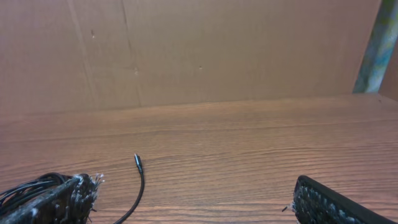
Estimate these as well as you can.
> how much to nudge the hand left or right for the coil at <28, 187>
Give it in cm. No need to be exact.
left: 28 cm
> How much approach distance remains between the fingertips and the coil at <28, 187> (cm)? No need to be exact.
approximately 17 cm
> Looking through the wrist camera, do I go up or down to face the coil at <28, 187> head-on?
down
